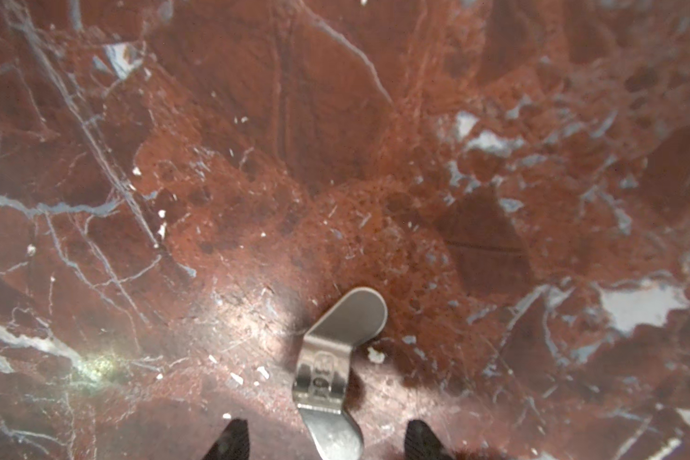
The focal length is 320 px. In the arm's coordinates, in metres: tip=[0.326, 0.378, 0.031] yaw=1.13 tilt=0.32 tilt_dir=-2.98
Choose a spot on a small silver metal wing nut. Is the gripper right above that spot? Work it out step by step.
Small silver metal wing nut: pixel (324, 375)
Going straight down, the gripper lands at: (329, 420)
Error right in the image ≈ -0.001 m
Error up in the image ≈ 0.016 m
Image right, in the arm's axes = (cos(yaw), sin(yaw)) = (cos(1.13), sin(1.13)) = (0.427, 0.904)
Image up, in the arm's axes = (-sin(yaw), cos(yaw)) = (-0.904, 0.427)
Move = error right * image right + error up * image up = -0.001 * (0.427, 0.904) + 0.016 * (-0.904, 0.427) = (-0.015, 0.006) m
Goal = tip + move = (0.326, 0.378) + (-0.015, 0.006) = (0.311, 0.384) m
Length of the move = sqrt((-0.015)^2 + 0.006^2) = 0.016 m
Lined up (within 0.02 m)? 0.016 < 0.02, so yes
